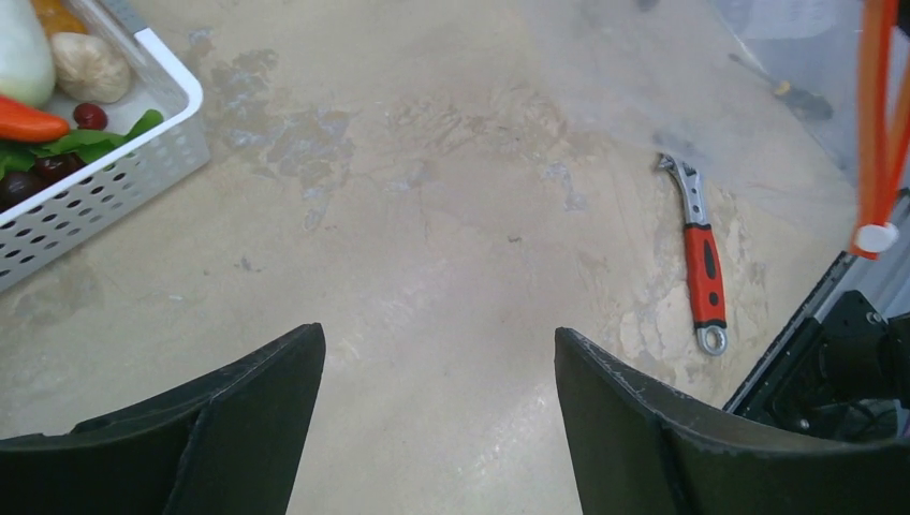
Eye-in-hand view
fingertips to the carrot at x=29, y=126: 29.8 cm
